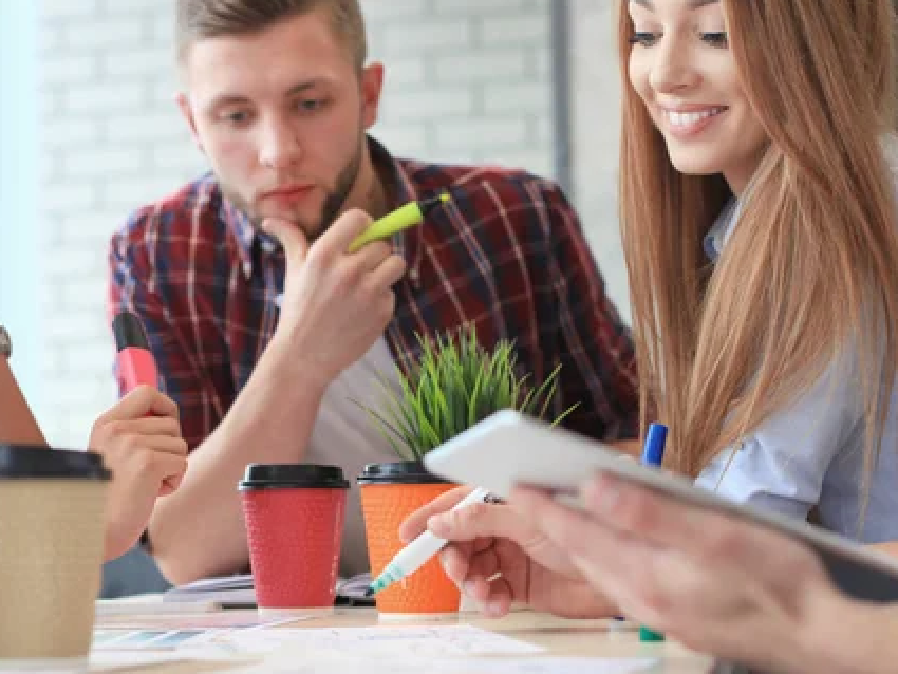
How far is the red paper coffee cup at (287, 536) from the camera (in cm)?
131.6
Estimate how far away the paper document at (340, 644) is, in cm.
90.4
